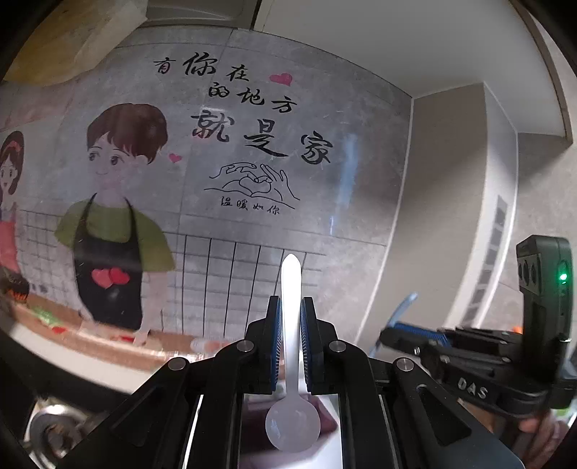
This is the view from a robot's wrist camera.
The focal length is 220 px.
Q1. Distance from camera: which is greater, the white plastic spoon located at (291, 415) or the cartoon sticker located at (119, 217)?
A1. The cartoon sticker, by depth.

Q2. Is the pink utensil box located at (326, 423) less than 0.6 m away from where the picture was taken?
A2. yes

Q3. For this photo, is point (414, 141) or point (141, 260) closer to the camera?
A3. Closer: point (141, 260)

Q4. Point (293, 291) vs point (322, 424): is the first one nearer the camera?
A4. yes

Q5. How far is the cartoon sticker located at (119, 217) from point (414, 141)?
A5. 0.574 m

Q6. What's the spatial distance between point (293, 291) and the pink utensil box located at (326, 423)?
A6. Best guess: 0.287 m.

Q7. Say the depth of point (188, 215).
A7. 0.316 m.

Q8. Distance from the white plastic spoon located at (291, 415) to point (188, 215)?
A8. About 0.299 m.

